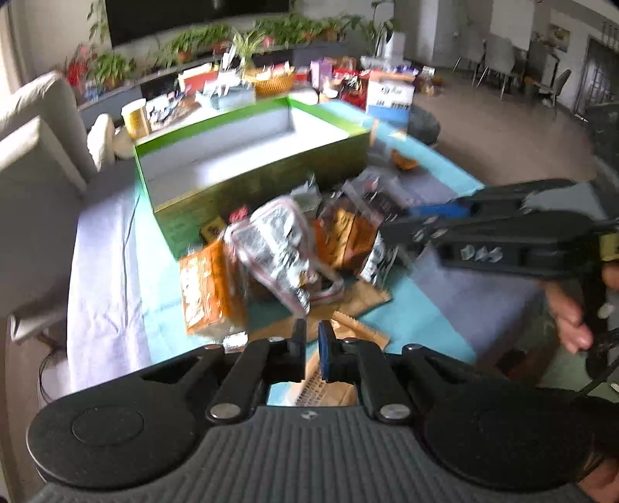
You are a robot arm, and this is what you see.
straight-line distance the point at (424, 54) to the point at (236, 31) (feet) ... 9.5
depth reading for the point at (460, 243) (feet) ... 0.5
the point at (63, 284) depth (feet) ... 2.0
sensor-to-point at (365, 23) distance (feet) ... 7.6
